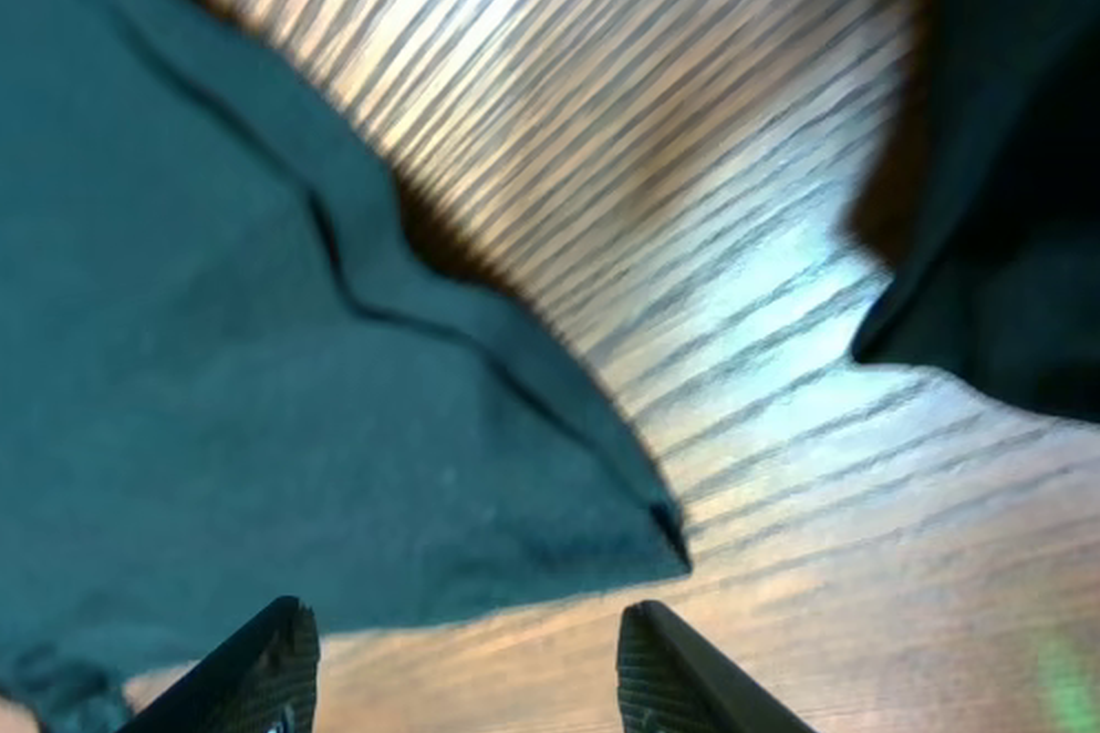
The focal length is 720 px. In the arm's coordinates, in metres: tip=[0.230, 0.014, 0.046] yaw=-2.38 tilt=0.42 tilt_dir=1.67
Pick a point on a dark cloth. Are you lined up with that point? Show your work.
Dark cloth: pixel (149, 410)
Where the gripper would land: (547, 360)
Gap right in the image ≈ -0.102 m
Gap up in the image ≈ -0.044 m
Image right, in the arm's axes = (cos(yaw), sin(yaw)) = (cos(-2.38), sin(-2.38)) = (-0.724, -0.690)
Image up, in the arm's axes = (-sin(yaw), cos(yaw)) = (0.690, -0.724)
Move = gap right * image right + gap up * image up = -0.102 * (-0.724, -0.690) + (-0.044) * (0.690, -0.724) = (0.043, 0.102) m
New position = tip + move = (0.230, 0.014) + (0.043, 0.102) = (0.273, 0.116) m
Length of the move = sqrt(0.043^2 + 0.102^2) = 0.111 m
Lined up (within 0.02 m)? 0.111 >= 0.02, so no
